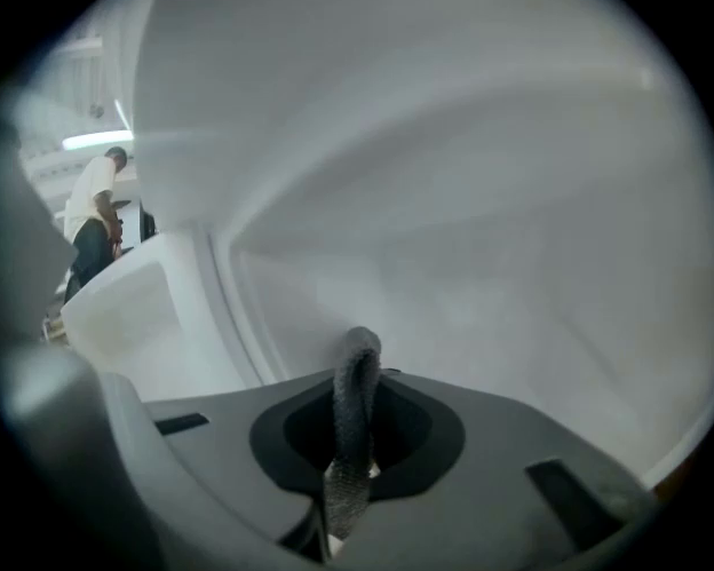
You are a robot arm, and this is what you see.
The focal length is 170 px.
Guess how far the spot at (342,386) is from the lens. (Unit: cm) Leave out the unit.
8.1

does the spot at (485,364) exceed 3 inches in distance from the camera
Yes

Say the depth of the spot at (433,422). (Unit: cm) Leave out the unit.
4.9

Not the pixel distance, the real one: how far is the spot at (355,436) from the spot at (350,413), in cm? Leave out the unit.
1.6

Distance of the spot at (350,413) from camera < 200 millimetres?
Yes

